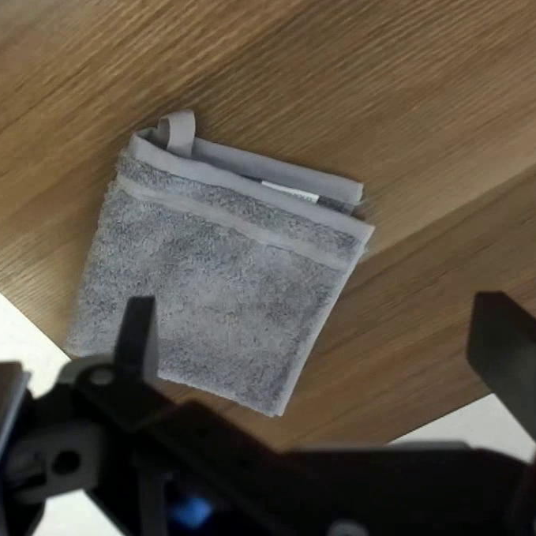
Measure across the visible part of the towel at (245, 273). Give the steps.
True span ≈ 18.3 cm
Edge pixels: (98, 220), (333, 306)
Span in the image = √((333 − 98)² + (306 − 220)²) = 250 px
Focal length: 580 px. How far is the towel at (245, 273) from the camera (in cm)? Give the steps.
Distance from the camera = focal length × true span ÷ span in the image = 580 × 18.3 ÷ 250 = 42.5 cm
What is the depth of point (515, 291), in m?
0.447
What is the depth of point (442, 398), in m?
0.499
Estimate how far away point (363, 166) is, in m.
0.397
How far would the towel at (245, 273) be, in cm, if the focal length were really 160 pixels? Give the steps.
Distance from the camera = focal length × true span ÷ span in the image = 160 × 18.3 ÷ 250 = 11.7 cm
